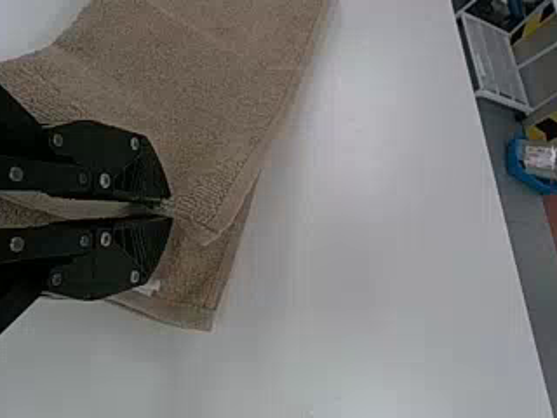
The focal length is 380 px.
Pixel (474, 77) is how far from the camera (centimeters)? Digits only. 195.4
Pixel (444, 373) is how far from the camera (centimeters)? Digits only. 31.1
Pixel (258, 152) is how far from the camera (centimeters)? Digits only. 27.6
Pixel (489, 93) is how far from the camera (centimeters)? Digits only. 185.9
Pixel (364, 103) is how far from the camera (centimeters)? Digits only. 38.5
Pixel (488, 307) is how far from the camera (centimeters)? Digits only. 35.6
